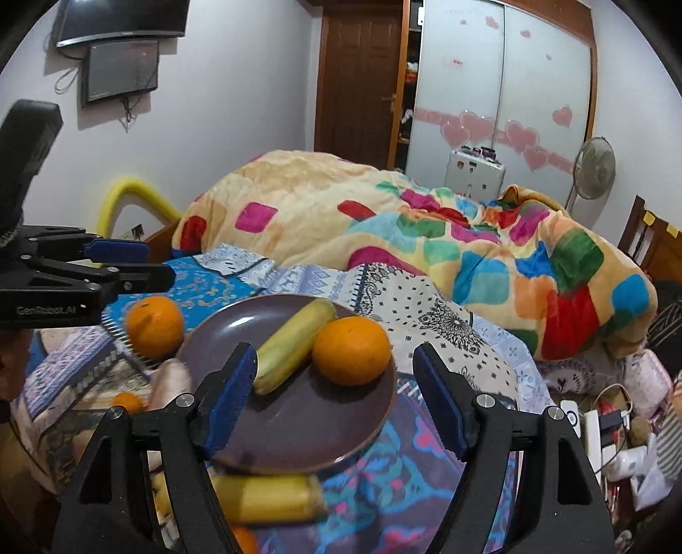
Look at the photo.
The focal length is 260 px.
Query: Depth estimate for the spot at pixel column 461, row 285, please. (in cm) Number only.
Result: 45.4
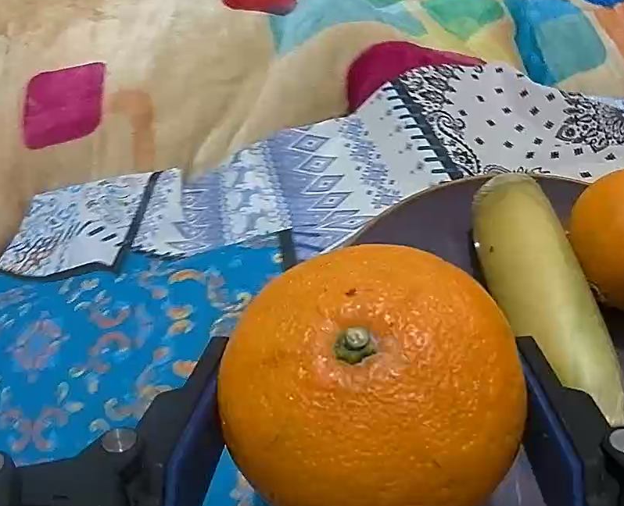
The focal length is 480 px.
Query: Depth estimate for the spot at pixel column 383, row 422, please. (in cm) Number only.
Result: 7.5
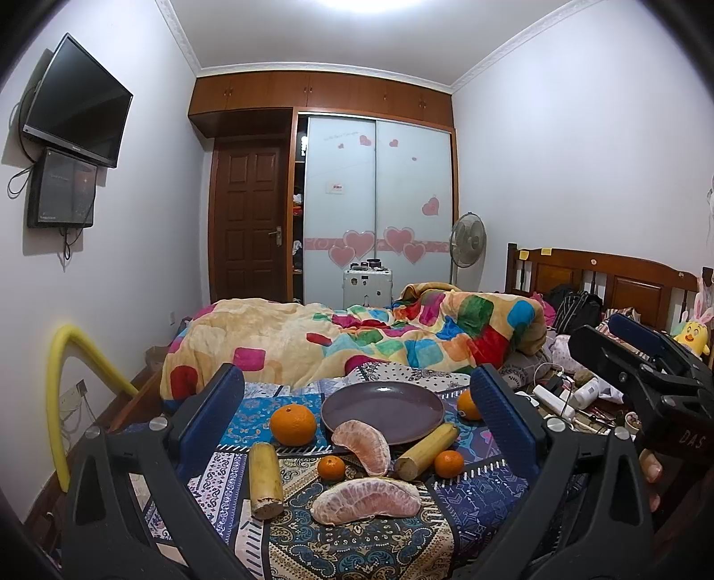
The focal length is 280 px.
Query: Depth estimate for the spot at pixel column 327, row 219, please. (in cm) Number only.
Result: 223.6
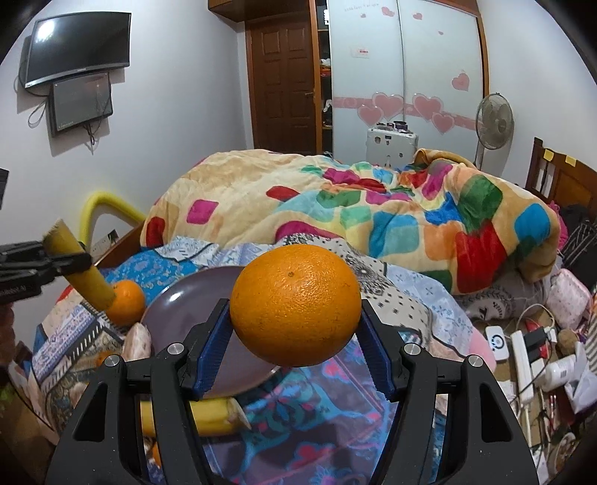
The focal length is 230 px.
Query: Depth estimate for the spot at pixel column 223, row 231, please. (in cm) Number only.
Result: 54.3
